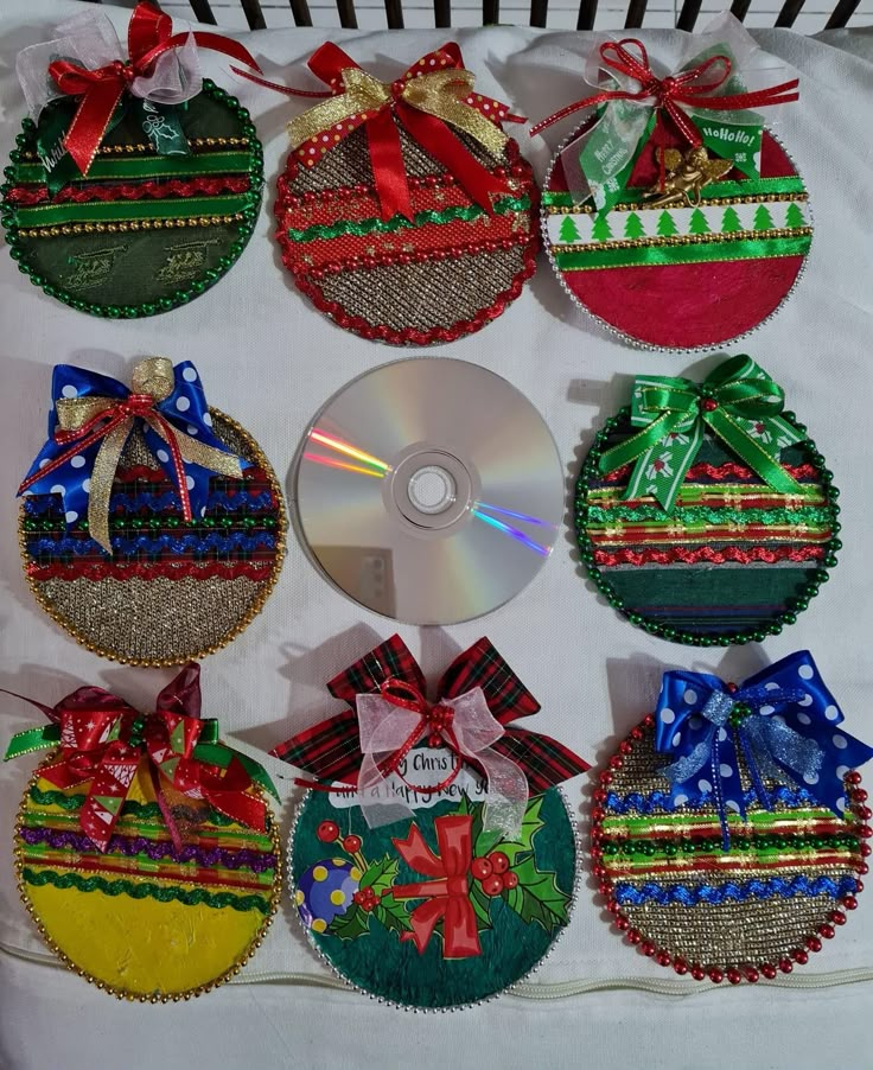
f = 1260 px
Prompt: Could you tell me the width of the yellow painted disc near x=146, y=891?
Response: 11.9 centimetres

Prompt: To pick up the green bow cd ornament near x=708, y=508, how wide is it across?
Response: 12.3 centimetres

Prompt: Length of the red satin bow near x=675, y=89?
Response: 12.0 centimetres

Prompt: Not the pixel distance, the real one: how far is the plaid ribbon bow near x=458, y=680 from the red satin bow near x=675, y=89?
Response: 28.7 centimetres

